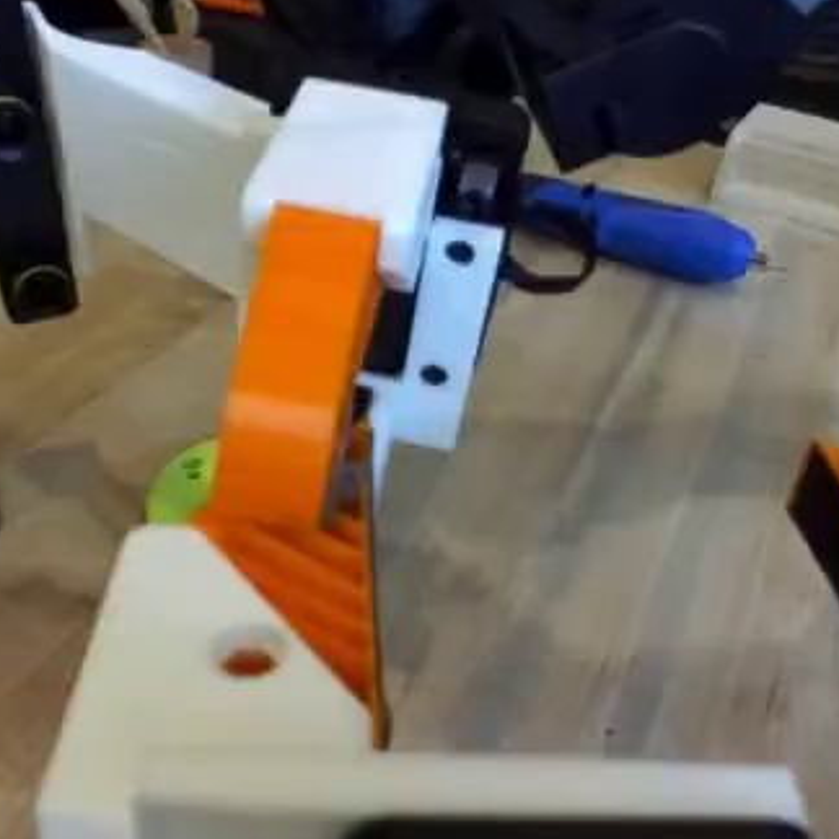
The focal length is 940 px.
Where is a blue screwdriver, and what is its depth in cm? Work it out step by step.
Location: (669, 239)
Opposite edges: (633, 265), (646, 201)
Apparent span = √((646 - 633)² + (265 - 201)²) = 65 px
True span ≈ 4.4 cm
Distance from the camera = focal length × true span / apparent span = 940 × 4.4 / 65 = 63.6 cm
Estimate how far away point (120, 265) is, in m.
0.60
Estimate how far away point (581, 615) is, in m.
0.39
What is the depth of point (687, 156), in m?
0.87
